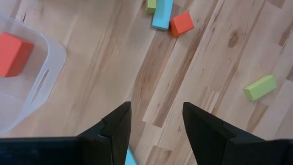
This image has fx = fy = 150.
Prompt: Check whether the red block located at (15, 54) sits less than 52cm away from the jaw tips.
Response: yes

